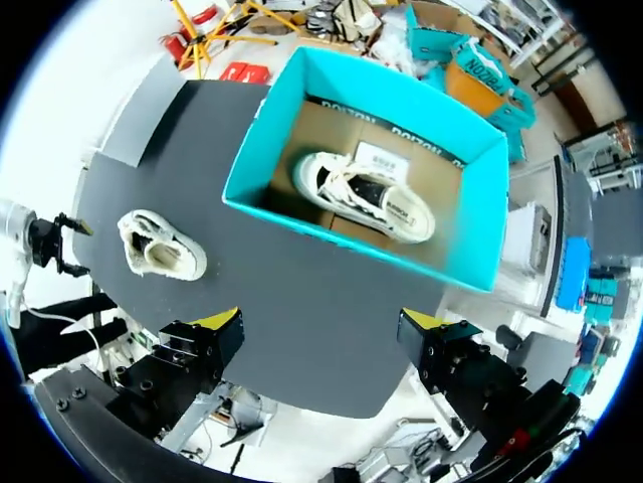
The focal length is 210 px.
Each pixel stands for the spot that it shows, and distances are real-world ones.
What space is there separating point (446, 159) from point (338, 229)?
29.3 centimetres

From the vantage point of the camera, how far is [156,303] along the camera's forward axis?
37.5 centimetres

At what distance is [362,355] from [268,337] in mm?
194

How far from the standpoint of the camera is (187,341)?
0.200 feet

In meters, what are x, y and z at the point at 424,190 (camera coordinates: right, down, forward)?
(0.209, -0.099, 0.394)

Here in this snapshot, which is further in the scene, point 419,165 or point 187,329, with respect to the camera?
point 419,165

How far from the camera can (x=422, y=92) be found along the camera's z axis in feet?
0.857

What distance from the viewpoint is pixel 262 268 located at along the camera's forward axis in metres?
0.386

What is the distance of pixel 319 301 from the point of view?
0.387 meters

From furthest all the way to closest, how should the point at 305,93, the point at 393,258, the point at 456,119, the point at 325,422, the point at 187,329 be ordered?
the point at 325,422, the point at 305,93, the point at 456,119, the point at 393,258, the point at 187,329

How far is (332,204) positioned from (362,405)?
457 mm

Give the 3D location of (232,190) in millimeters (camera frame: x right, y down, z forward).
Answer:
(-114, -61, 248)

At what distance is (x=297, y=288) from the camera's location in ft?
1.267

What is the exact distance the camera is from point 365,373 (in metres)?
0.386

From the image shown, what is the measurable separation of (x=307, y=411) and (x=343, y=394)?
42.46 inches

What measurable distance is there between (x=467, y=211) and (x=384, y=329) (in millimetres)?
292

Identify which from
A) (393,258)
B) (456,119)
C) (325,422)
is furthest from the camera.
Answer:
(325,422)

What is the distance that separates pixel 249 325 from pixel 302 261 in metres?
0.171

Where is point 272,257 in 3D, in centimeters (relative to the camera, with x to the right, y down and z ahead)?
(-9.3, 3.3, 38.6)

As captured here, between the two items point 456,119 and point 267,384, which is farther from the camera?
point 267,384

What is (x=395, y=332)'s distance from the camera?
0.388 metres

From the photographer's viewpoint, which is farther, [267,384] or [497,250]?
[267,384]

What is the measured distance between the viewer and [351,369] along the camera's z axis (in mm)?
385
